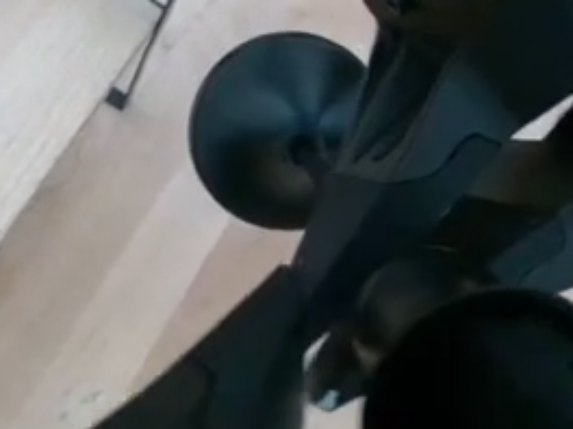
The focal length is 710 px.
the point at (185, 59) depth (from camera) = 47.1 cm
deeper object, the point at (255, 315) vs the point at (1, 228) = The point at (1, 228)
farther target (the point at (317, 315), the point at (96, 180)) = The point at (96, 180)
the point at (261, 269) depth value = 46.5 cm
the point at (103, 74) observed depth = 30.0 cm
